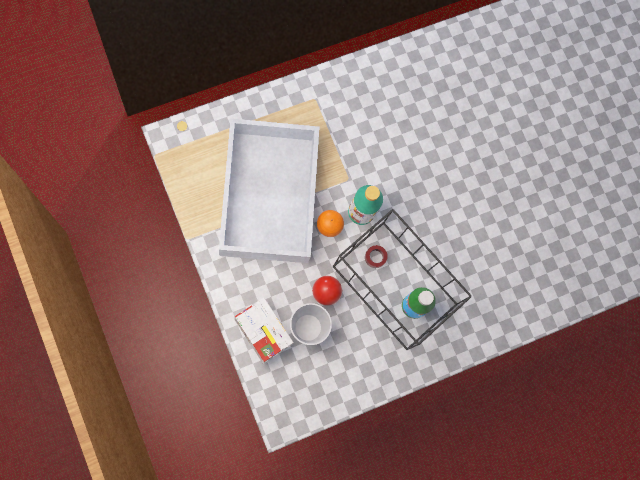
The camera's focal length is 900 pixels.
Q1. Please report the distance between the lens and the bottle at (418, 303).
A1. 6.3 feet

Q2. From where the camera stands, is pixel (466, 379) or the box at (263, 330) closer?
A2. the box at (263, 330)

Q3. Which would the camera see as farther away: pixel (411, 411) or pixel (247, 181)?
A3. pixel (411, 411)

Q4. Estimate the distance that separates pixel (58, 127) and the bottle at (418, 303).
A4. 4.6 feet

Q5. So how far away from us is pixel (58, 127) in this picture?
A5. 9.0 feet

